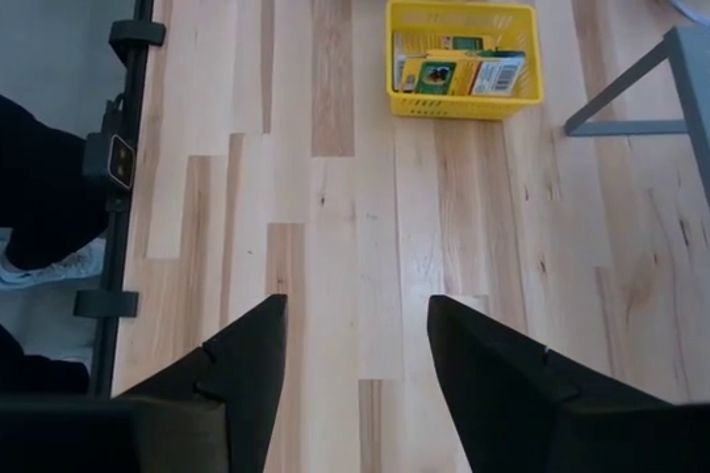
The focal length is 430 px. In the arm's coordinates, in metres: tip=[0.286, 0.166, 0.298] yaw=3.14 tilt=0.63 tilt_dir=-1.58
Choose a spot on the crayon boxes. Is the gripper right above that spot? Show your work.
Crayon boxes: at (463, 72)
Spot straight below the gripper: (329, 344)
Error right in the image: about 0.131 m
Error up in the image: about 0.257 m
Image right, in the arm's axes = (cos(yaw), sin(yaw)) = (cos(3.14), sin(3.14)) = (-1.000, 0.002)
Image up, in the arm's axes = (-sin(yaw), cos(yaw)) = (-0.002, -1.000)
Move = error right * image right + error up * image up = 0.131 * (-1.000, 0.002) + 0.257 * (-0.002, -1.000) = (-0.132, -0.257) m
Target = tip + move = (0.286, 0.166) + (-0.132, -0.257) = (0.154, -0.091) m
Distance to move = sqrt((-0.132)^2 + (-0.257)^2) = 0.289 m
Lined up (within 0.02 m)? 0.289 >= 0.02, so no
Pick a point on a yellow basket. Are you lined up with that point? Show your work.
Yellow basket: at (464, 103)
Spot straight below the gripper: (329, 344)
Error right in the image: about 0.138 m
Error up in the image: about 0.237 m
Image right, in the arm's axes = (cos(yaw), sin(yaw)) = (cos(3.14), sin(3.14)) = (-1.000, 0.002)
Image up, in the arm's axes = (-sin(yaw), cos(yaw)) = (-0.002, -1.000)
Move = error right * image right + error up * image up = 0.138 * (-1.000, 0.002) + 0.237 * (-0.002, -1.000) = (-0.138, -0.237) m
Target = tip + move = (0.286, 0.166) + (-0.138, -0.237) = (0.148, -0.071) m
Distance to move = sqrt((-0.138)^2 + (-0.237)^2) = 0.274 m
Lined up (within 0.02 m)? 0.274 >= 0.02, so no
